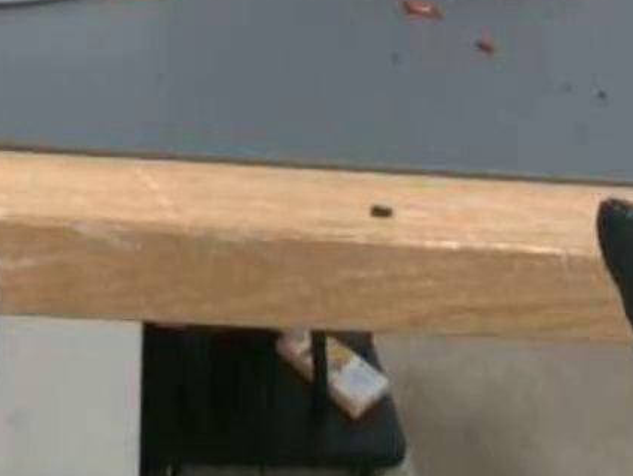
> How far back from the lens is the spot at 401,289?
7.6 inches
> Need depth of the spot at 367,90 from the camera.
10.2 inches
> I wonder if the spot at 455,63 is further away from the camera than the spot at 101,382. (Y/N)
N
